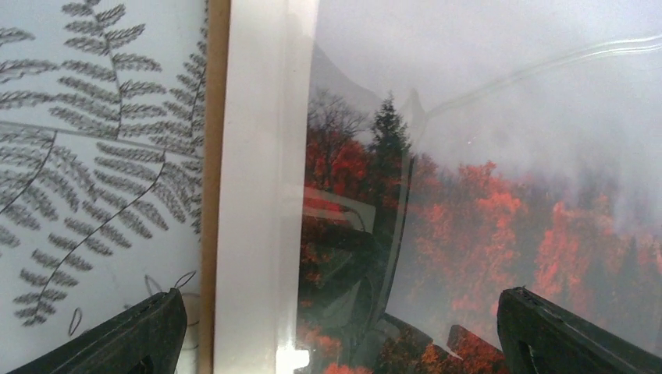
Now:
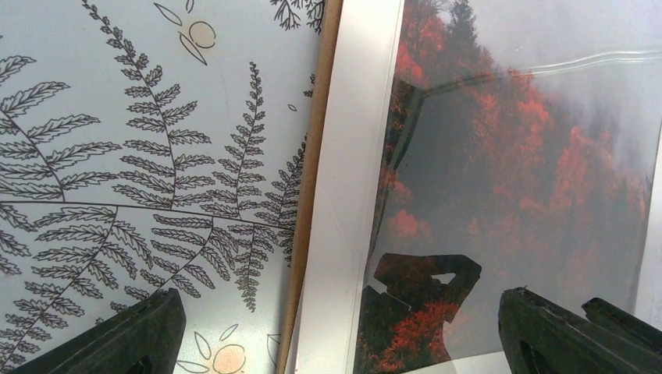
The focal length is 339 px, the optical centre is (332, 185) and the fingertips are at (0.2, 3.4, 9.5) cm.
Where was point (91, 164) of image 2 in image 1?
[25, 83]
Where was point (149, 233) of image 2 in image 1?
[92, 163]
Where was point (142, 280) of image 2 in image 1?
[85, 213]
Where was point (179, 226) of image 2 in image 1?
[126, 158]
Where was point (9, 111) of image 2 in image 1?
out of view
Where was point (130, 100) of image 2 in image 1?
[68, 18]
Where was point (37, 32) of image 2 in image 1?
out of view
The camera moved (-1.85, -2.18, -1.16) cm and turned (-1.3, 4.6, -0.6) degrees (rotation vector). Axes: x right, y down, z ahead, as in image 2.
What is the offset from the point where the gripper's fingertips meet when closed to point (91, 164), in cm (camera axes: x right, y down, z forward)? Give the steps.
In image 1: (25, 83)
Lens distortion: small
With the camera's turn undone = (25, 83) rotated by (1.3, -4.6, 0.6) degrees = (-30, 62)
Parallax in x = -30 - 91 = -121 px
Pixels from centre = -30 - 332 = -362 px
Depth = (focal length * move right - pixels from centre * move ahead) / parallax = (339 * (-1.85) - (-362) * (-1.16)) / (-121) = (-627.15 - 419.92) / (-121) = -1047.07 / (-121) = 8.7 cm
Right of the camera = (x - centre x) * depth / focal length = (91 - 332) * 8.7 / 339 = -6.2 cm
Down from the camera = (y - centre y) * depth / focal length = (164 - 185) * 8.7 / 339 = -0.5 cm
From the fingertips = (right, down, depth) - fingertips = (-6.2, -0.5, 8.7) - (0.2, 3.4, 9.5) = (-6.4, -3.9, -0.8) cm
Between the fingers? no
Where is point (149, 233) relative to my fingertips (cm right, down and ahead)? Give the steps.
In image 1: (92, 163)
Lens distortion: small
With the camera's turn undone = (92, 163) rotated by (1.3, -4.6, 0.6) degrees = (48, 151)
Parallax in x = 48 - 149 = -101 px
Pixels from centre = 48 - 332 = -284 px
Depth = (focal length * move right - pixels from centre * move ahead) / parallax = (339 * (-1.85) - (-284) * (-1.16)) / (-101) = (-627.15 - 329.44) / (-101) = -956.59 / (-101) = 9.5 cm
Right of the camera = (x - centre x) * depth / focal length = (149 - 332) * 9.5 / 339 = -5.1 cm
Down from the camera = (y - centre y) * depth / focal length = (233 - 185) * 9.5 / 339 = 1.3 cm
From the fingertips = (right, down, depth) - fingertips = (-5.1, 1.3, 9.5) - (0.2, 3.4, 9.5) = (-5.3, -2.1, 0.0) cm
Between the fingers? no
